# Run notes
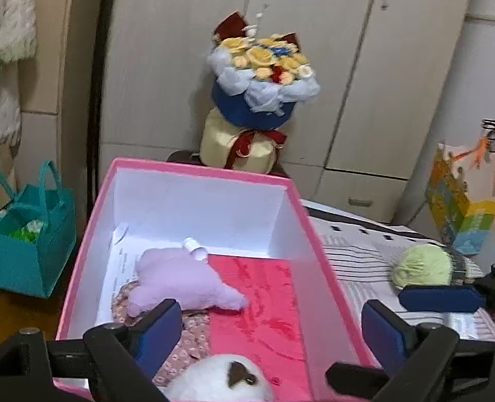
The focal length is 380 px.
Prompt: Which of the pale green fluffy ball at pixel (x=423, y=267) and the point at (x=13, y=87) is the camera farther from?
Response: point at (x=13, y=87)

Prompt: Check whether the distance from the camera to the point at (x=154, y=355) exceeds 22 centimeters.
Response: No

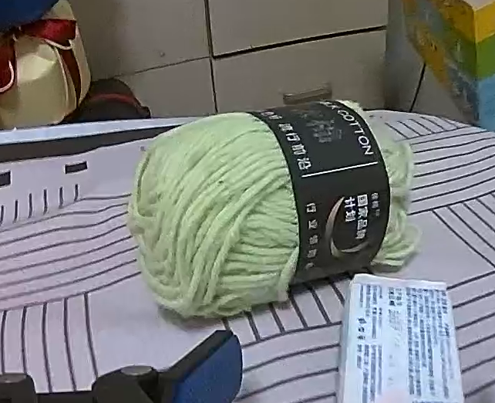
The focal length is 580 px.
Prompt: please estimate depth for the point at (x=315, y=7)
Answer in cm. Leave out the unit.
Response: 99.3

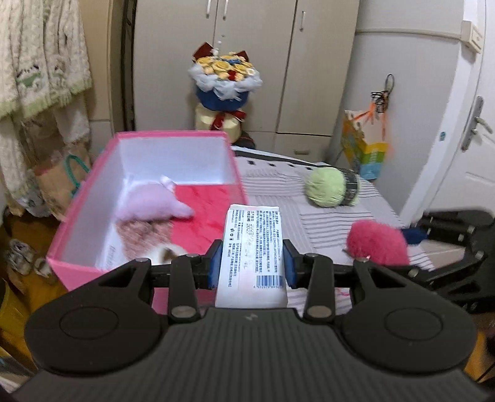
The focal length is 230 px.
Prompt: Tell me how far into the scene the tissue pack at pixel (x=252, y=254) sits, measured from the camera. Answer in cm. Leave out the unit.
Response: 14.0

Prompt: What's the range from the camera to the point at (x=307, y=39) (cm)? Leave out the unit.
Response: 87.0

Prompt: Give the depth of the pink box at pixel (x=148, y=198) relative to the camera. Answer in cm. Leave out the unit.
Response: 29.5

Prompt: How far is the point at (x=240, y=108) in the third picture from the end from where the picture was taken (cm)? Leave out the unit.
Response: 83.2

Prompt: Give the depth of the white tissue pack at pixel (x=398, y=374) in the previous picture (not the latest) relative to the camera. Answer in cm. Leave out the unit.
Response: 18.1

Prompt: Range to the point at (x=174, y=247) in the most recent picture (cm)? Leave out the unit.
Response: 23.2

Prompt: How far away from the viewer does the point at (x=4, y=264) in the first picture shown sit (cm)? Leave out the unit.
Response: 85.5

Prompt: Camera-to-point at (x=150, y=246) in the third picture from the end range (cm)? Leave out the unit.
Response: 45.4

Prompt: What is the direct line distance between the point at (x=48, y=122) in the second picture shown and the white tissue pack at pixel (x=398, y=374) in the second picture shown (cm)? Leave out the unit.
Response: 66.1

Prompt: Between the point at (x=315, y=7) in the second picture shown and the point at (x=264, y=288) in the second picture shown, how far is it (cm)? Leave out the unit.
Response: 87.3

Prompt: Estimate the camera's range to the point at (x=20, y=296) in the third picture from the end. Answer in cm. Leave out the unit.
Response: 110.6

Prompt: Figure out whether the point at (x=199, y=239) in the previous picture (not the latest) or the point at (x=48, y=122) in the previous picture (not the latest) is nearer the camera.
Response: point at (x=199, y=239) in the previous picture (not the latest)

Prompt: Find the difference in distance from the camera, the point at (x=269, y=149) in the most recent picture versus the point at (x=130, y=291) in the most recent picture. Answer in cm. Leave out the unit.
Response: 115.3

